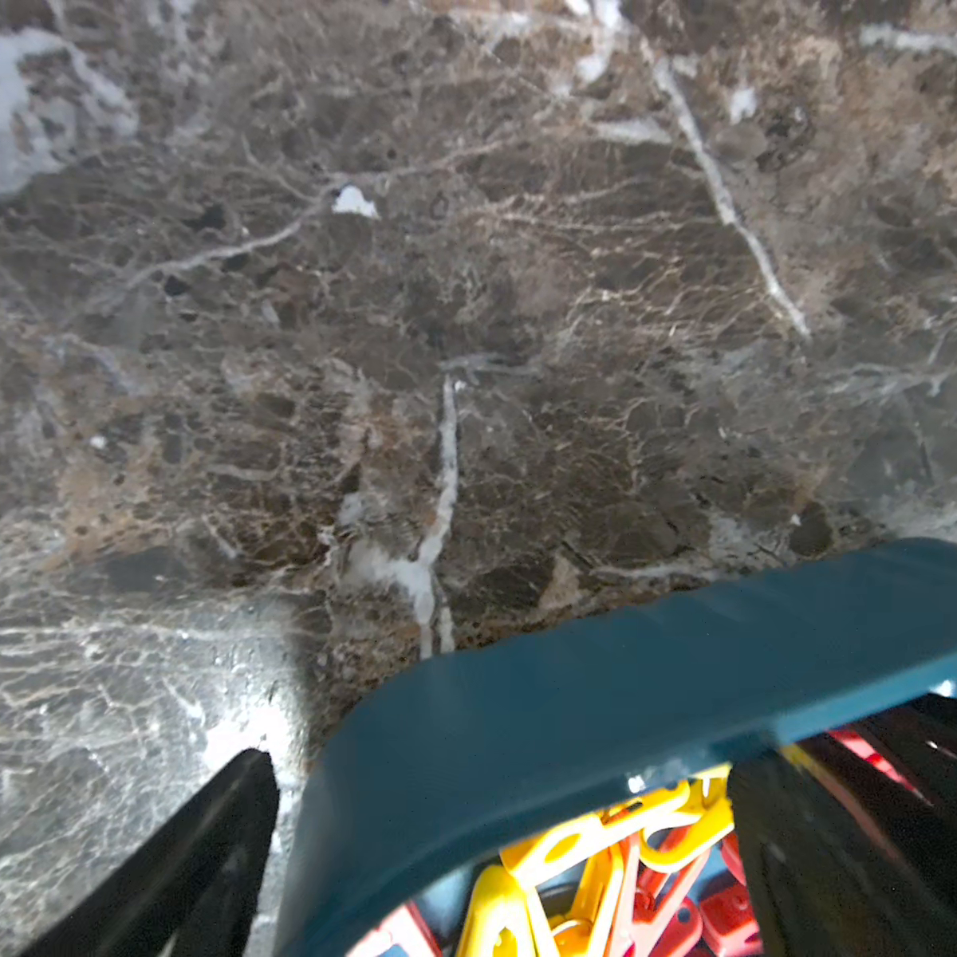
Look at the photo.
If this photo were mirrored left-to-right, would the yellow clothespin at (538, 859) then appear to the right of the red clothespin at (730, 928)?
Yes
If things can only be pushed rightward in the camera's view, which of the yellow clothespin at (538, 859) or the red clothespin at (730, 928) should be pushed to widen the gap between them?
The red clothespin
